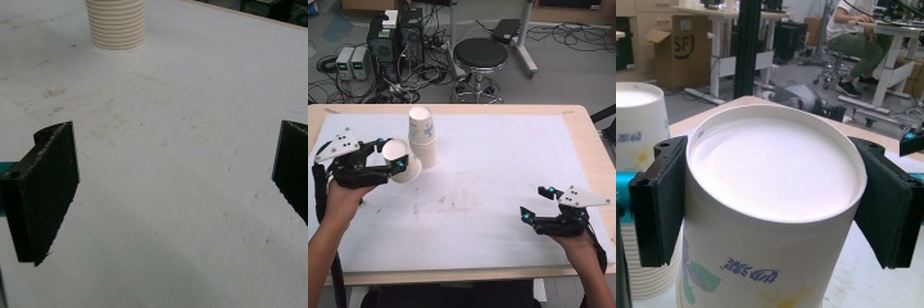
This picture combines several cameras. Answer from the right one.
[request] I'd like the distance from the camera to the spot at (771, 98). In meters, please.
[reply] about 2.45 m
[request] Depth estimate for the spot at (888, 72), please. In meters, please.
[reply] about 2.56 m
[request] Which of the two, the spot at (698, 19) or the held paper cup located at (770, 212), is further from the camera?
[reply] the spot at (698, 19)
